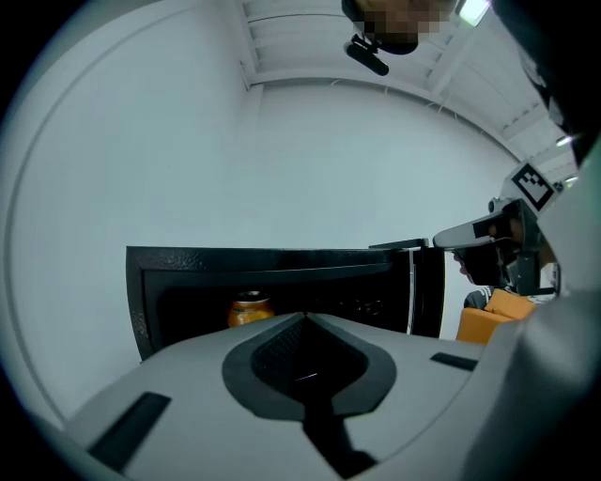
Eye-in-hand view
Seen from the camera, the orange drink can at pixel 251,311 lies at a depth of 14.8 cm.
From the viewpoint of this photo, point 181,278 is 9.3 cm away.
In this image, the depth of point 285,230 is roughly 89.4 cm.
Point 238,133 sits 91.5 cm from the camera.
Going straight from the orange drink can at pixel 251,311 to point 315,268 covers 8.9 cm.
